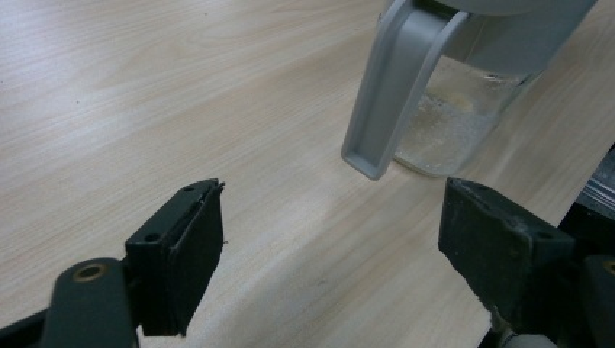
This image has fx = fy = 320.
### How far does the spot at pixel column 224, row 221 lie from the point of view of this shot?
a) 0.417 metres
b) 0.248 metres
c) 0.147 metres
c

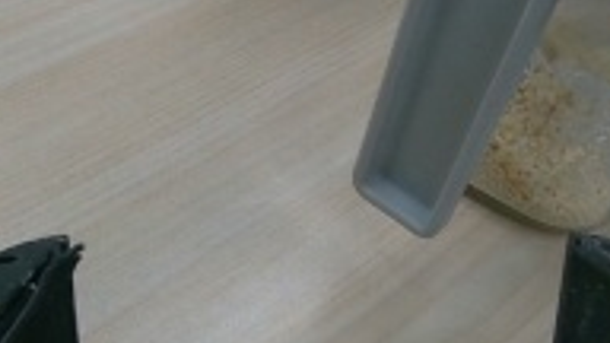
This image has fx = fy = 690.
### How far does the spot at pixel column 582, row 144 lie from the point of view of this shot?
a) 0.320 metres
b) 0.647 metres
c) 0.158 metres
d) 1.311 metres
c

